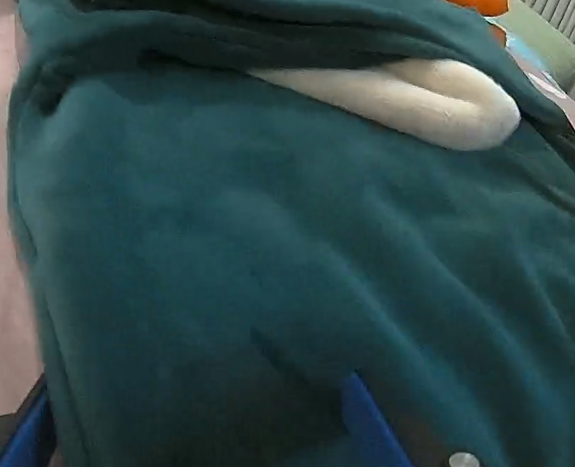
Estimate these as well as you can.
A string stretched from the surface at (367, 74) to the teal sweater at (276, 236) would measure 145 mm.
As far as I can tell, the teal sweater at (276, 236) is 157 mm from the camera.
The 3D distance between the surface at (300, 337) and the surface at (509, 462) comes to 97 mm.
The offset in depth of the surface at (473, 74) relative to the surface at (295, 6) is 42 mm.
